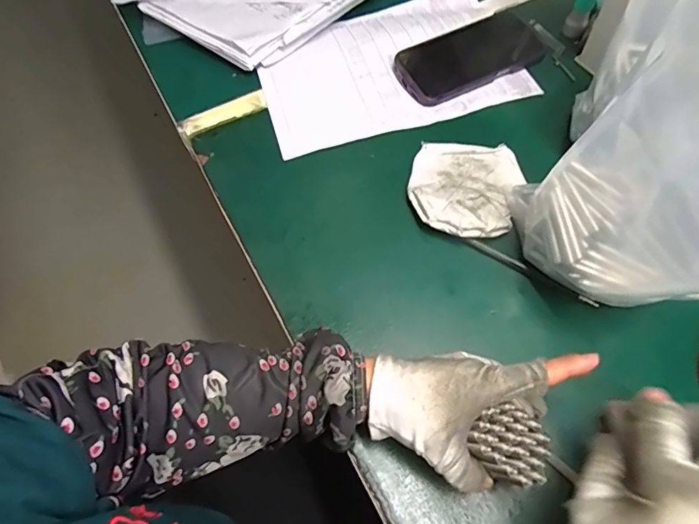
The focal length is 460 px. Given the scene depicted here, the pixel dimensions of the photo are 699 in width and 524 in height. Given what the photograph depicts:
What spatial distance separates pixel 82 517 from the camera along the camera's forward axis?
22.1 cm

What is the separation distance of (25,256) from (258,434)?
156.0 centimetres

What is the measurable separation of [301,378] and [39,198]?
1537 mm

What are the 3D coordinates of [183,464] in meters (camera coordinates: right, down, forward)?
(-0.113, 0.139, 0.304)

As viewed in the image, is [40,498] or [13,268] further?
[13,268]

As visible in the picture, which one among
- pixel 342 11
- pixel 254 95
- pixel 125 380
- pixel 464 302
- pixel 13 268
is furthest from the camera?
pixel 13 268

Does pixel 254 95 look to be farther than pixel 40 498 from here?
Yes

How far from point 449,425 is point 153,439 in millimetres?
188

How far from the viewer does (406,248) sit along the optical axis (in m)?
0.417

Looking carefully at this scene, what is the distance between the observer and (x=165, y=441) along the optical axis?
289 mm

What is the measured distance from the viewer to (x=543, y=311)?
1.260 ft

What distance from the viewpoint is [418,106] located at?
1.693 ft

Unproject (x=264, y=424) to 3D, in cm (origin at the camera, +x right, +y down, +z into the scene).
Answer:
(-5.7, 10.9, 30.0)

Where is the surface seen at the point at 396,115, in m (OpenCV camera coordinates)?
(0.051, -0.162, 0.510)

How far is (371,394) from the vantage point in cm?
29.5

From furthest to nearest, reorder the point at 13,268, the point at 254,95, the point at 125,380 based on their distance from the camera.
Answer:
the point at 13,268
the point at 254,95
the point at 125,380

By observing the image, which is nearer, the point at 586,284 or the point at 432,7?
the point at 586,284

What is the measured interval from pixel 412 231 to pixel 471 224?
0.054 metres

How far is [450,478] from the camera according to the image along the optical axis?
0.287 metres

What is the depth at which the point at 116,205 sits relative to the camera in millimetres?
1567

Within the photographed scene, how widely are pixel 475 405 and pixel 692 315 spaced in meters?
0.227

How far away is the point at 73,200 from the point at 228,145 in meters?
1.261

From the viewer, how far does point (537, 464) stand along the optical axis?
0.917 ft
